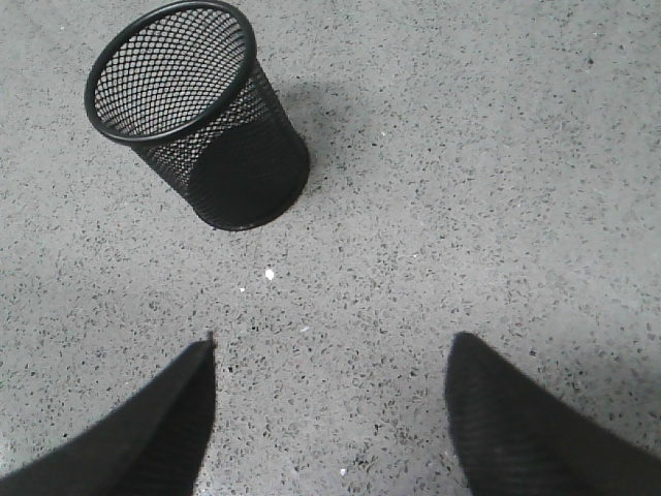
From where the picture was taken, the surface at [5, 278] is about 34.1 cm away.
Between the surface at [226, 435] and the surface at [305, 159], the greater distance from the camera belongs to the surface at [305, 159].
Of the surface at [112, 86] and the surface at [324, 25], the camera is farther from the surface at [324, 25].
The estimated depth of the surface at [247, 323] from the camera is 28.0 cm.
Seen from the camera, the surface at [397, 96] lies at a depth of 32.5 cm.
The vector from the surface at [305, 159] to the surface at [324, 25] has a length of 12.3 cm.
